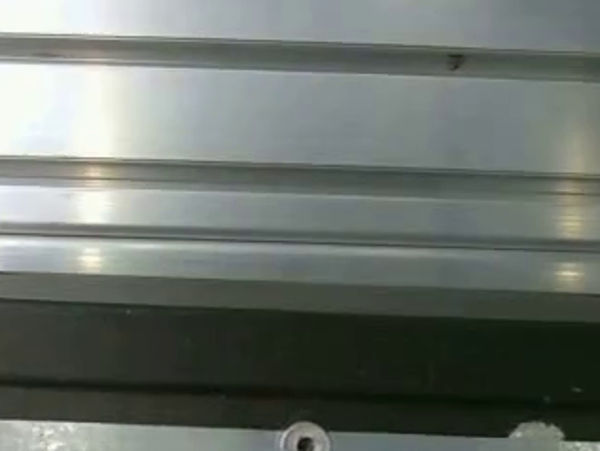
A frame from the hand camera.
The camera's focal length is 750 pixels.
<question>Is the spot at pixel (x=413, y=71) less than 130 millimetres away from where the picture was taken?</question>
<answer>no</answer>
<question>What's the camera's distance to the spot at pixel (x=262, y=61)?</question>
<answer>approx. 25.9 centimetres</answer>
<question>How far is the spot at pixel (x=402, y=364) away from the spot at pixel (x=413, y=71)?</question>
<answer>approx. 20.1 centimetres</answer>
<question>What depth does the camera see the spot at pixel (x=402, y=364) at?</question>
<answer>approx. 7.4 centimetres</answer>
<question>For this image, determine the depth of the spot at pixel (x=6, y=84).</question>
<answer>approx. 25.5 centimetres</answer>
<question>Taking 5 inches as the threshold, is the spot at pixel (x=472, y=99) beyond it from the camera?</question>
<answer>yes</answer>
